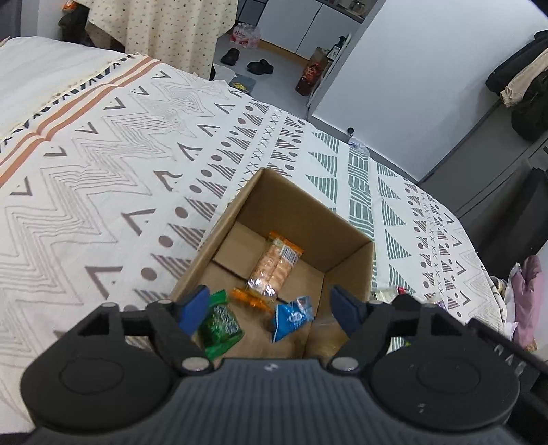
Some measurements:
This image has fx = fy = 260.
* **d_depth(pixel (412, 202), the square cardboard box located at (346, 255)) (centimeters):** 26
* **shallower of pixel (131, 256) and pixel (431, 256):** pixel (131, 256)
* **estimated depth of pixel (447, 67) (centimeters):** 96
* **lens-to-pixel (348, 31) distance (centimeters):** 181
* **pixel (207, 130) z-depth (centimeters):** 44
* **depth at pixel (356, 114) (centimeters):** 139
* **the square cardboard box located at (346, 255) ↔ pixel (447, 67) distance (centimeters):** 146
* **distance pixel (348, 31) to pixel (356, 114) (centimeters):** 128
